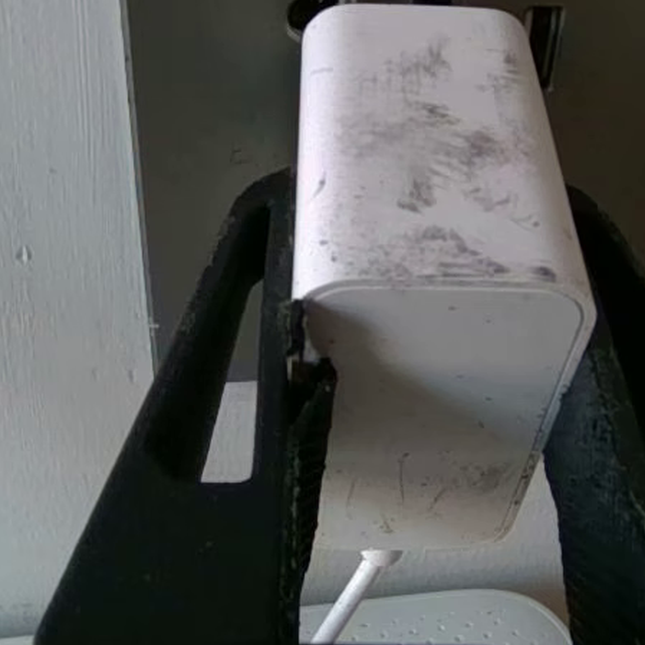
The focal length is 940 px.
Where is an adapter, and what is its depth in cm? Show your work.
Position in the image: (428, 252)
Endpoints: (291, 294), (579, 245)
Size in pixels = sqrt((579 - 291)**2 + (294 - 245)**2) = 292 px
True size ~ 3.0 cm
Depth = focal length * true size / size in pixels = 940 * 3.0 / 292 = 9.7 cm
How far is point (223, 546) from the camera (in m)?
0.07
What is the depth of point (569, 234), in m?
0.10
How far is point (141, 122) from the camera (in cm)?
14.0
